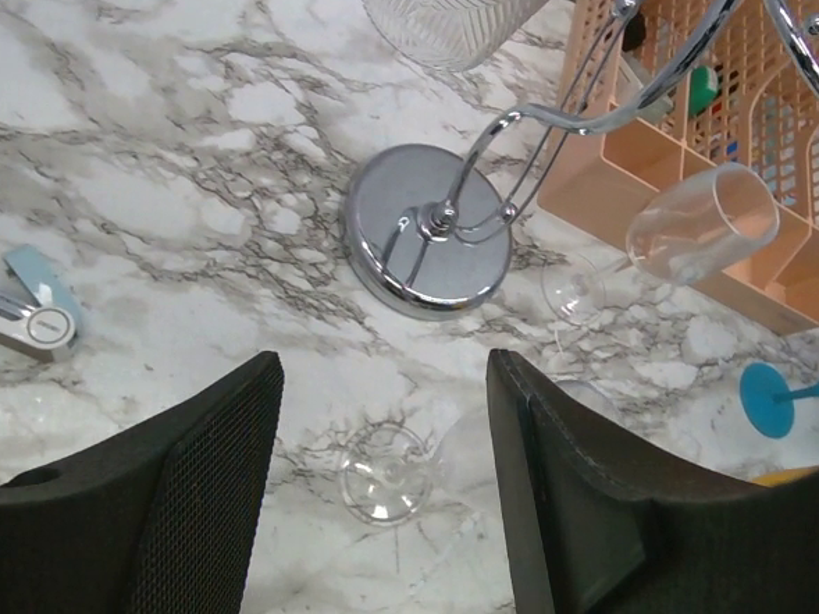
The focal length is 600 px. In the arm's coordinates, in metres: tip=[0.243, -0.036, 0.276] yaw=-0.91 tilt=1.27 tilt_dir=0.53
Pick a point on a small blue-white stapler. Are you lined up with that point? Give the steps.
Small blue-white stapler: pixel (18, 311)
Spot straight below the gripper: (231, 461)
Offset right in the picture ~ -0.128 m
Offset up in the picture ~ 0.074 m
Picture right, in the arm's axes = (cos(yaw), sin(yaw)) = (cos(-0.91), sin(-0.91)) = (0.614, -0.790)
Picture up, in the arm's axes = (-sin(yaw), cos(yaw)) = (0.790, 0.614)
Move = offset right * picture right + offset up * picture up = -0.128 * (0.614, -0.790) + 0.074 * (0.790, 0.614) = (-0.020, 0.147) m
New position = tip + move = (0.243, -0.036) + (-0.020, 0.147) = (0.223, 0.111) m
Length of the move = sqrt((-0.020)**2 + 0.147**2) = 0.148 m
Lined up (within 0.02 m)? 0.148 >= 0.02, so no
